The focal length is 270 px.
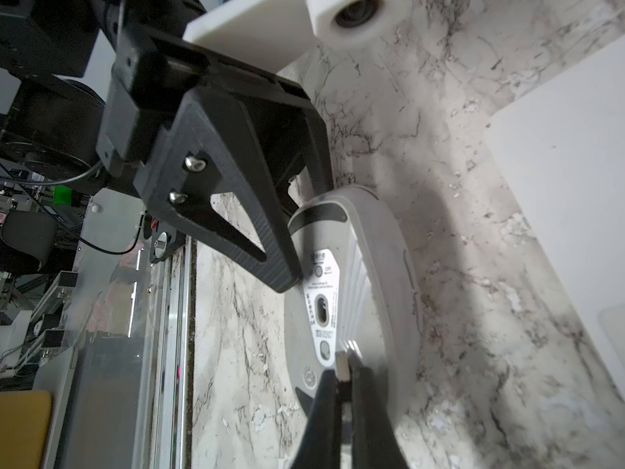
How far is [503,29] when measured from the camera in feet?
0.421

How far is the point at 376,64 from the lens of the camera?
184 millimetres

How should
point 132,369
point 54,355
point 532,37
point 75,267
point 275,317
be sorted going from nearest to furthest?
point 532,37 < point 275,317 < point 132,369 < point 54,355 < point 75,267

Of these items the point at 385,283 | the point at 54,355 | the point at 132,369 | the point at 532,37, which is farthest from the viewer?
the point at 54,355

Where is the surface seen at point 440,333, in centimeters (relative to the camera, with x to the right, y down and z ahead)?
(5.9, 4.2, 11.7)

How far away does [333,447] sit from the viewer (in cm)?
6.3

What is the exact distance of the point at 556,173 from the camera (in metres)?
0.094

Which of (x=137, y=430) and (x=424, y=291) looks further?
(x=137, y=430)

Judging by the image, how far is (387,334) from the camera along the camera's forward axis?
0.089 m

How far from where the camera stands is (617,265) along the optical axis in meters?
0.078

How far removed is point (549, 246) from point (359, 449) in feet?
0.307

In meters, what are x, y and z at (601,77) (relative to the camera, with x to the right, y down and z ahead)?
(0.111, -0.056, 0.091)

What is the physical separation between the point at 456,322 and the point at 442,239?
0.120 feet

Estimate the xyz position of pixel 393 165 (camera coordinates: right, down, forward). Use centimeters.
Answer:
(4.9, -3.9, 15.6)

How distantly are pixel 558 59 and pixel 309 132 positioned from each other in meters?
0.119

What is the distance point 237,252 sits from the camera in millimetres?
122

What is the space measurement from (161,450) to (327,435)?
269 millimetres

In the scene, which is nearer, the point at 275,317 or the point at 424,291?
the point at 424,291

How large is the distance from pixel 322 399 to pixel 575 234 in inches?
4.03

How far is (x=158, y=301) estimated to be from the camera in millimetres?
327

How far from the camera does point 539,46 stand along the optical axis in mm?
115

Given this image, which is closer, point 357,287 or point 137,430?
point 357,287
